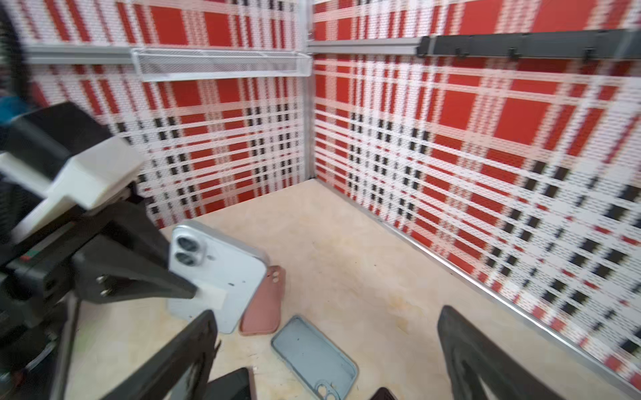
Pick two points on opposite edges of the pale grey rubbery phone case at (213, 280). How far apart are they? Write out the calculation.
Real span ≈ 6.8 cm
Endpoints: (169, 260), (251, 298)
Span in pixels = sqrt((251 - 169)^2 + (298 - 260)^2) = 90 px
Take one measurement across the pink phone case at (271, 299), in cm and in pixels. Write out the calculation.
Real span ≈ 13.9 cm
Endpoints: (254, 334), (285, 272)
Span in pixels = sqrt((285 - 254)^2 + (334 - 272)^2) = 69 px
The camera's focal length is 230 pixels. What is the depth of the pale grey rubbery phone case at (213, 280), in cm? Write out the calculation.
Depth = focal length * real span / span in pixels = 230 * 6.8 / 90 = 17.4 cm
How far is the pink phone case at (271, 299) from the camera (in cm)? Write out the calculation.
Depth = focal length * real span / span in pixels = 230 * 13.9 / 69 = 46.3 cm
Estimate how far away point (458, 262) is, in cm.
60.2
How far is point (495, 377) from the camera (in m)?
0.065
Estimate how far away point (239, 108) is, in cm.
73.3
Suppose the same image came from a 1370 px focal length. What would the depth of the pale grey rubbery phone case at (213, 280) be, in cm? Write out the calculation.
Depth = focal length * real span / span in pixels = 1370 * 6.8 / 90 = 103.5 cm
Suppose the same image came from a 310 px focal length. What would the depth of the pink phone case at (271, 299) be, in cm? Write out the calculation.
Depth = focal length * real span / span in pixels = 310 * 13.9 / 69 = 62.4 cm
